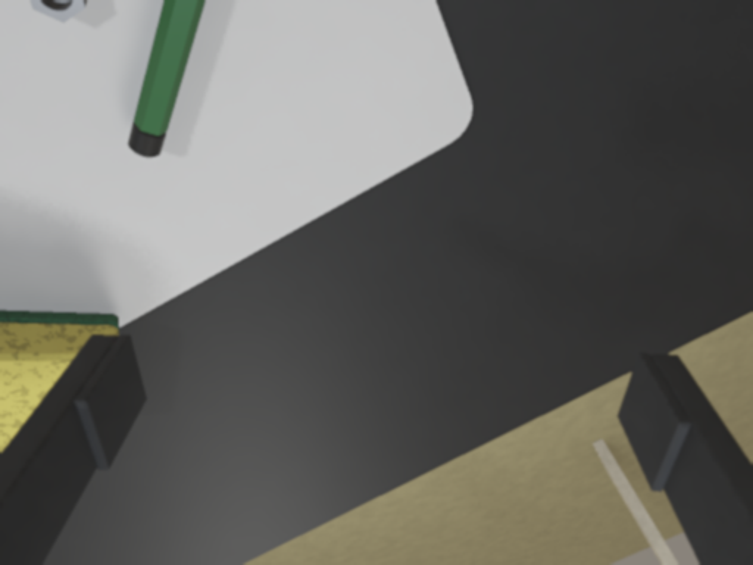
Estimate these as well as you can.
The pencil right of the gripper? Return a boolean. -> false
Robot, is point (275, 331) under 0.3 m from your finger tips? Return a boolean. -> true
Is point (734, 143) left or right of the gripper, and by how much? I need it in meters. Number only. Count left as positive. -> -0.16
